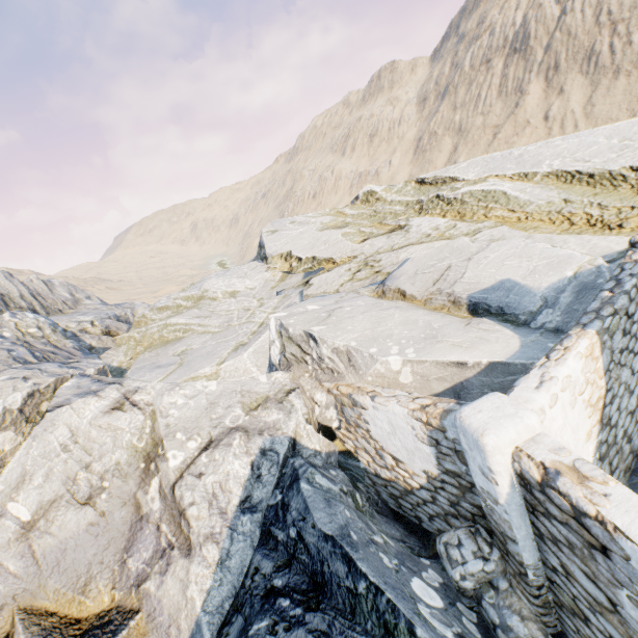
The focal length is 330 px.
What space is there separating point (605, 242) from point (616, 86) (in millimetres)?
38736

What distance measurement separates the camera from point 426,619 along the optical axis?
366 centimetres

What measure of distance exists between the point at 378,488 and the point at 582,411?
13.6 ft

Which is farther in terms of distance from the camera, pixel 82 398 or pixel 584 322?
pixel 82 398

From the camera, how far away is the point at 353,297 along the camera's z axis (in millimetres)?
8612

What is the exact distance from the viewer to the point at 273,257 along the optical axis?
1479 cm

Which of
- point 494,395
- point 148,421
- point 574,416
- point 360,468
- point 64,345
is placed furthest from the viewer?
point 64,345

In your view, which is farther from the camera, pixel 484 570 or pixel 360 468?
pixel 360 468

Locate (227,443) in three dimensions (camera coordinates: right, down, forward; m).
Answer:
(-1.61, 2.17, 5.89)

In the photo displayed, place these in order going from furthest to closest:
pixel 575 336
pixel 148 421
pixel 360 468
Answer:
pixel 360 468 > pixel 148 421 > pixel 575 336

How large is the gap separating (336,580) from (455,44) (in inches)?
3543

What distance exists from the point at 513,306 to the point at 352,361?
356 cm

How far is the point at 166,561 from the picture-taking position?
16.6ft

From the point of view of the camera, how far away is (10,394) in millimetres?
7160

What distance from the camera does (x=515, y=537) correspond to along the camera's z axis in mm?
3922

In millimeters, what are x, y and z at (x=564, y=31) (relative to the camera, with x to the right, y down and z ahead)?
(29718, -34726, 39201)

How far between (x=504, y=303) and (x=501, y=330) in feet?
2.74

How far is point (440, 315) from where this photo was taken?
7.18 metres

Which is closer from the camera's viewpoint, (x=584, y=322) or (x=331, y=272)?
(x=584, y=322)

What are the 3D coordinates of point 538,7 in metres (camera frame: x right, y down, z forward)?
(29.46, -41.68, 43.46)

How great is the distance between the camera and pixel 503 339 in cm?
611

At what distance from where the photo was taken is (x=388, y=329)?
6750 millimetres

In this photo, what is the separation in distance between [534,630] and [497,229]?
9.58m
